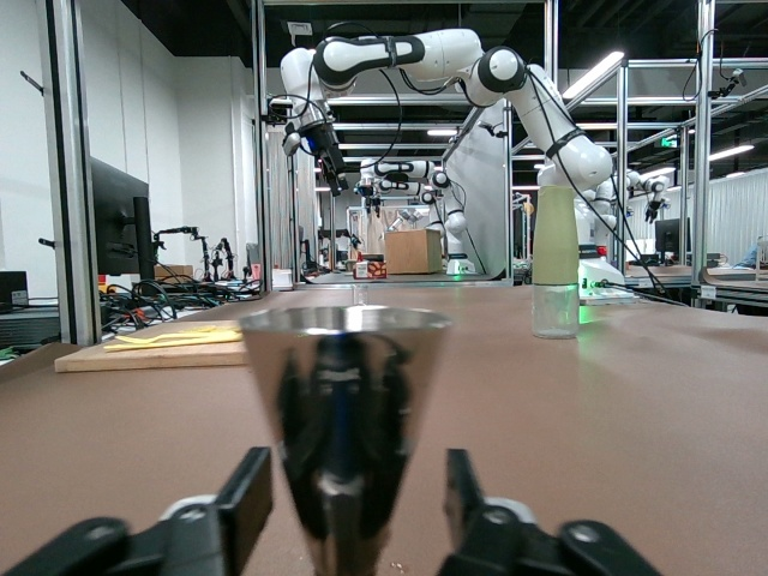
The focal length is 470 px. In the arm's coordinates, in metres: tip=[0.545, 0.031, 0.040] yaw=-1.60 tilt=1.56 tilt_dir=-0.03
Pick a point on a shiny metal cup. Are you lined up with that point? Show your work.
Shiny metal cup: pixel (345, 408)
Where the gripper would land if lowered straight down: below the picture
Error right in the picture ≈ 0.002 m
Error up in the picture ≈ -0.054 m (measured in the arm's xy plane; from this camera angle, the point appears above the landing spot)
Picture right, in the arm's axes = (cos(yaw), sin(yaw)) = (cos(-1.60), sin(-1.60)) = (-0.029, -1.000)
Picture up, in the arm's axes = (-sin(yaw), cos(yaw)) = (1.000, -0.029)
Move = error right × picture right + error up × picture up = 0.002 × (-0.029, -1.000) + (-0.054) × (1.000, -0.029) = (-0.054, 0.000) m
Target = tip + move = (0.545, 0.031) + (-0.054, 0.000) = (0.491, 0.031) m
Distance to move = √((-0.054)² + 0.000²) = 0.054 m
Lined up (within 0.02 m)? 0.054 ≥ 0.02, so no
